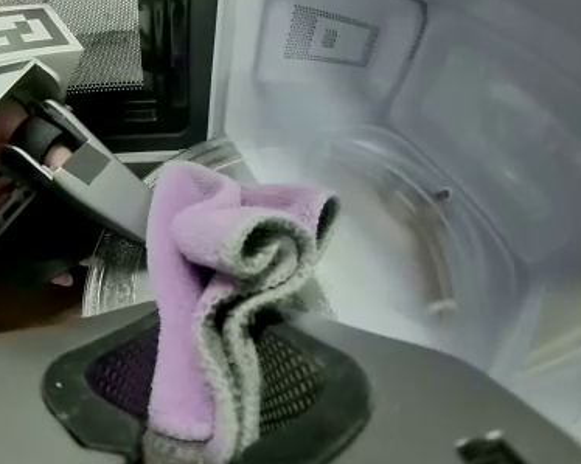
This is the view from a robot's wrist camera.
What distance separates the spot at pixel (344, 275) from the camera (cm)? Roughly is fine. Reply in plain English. I'd say 16 cm.
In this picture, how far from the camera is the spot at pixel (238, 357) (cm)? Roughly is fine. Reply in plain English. It's 9 cm away.
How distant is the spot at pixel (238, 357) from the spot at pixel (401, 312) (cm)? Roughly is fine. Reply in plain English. About 11 cm.
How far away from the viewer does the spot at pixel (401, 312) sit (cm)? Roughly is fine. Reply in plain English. Maybe 16 cm.
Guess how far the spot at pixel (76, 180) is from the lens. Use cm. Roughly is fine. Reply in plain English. I'd estimate 7 cm.
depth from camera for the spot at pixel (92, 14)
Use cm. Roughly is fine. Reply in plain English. It's 9 cm away.
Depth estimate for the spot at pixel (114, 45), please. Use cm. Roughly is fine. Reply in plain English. Around 12 cm.
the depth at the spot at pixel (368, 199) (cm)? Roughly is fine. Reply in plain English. The spot at pixel (368, 199) sits about 21 cm away.
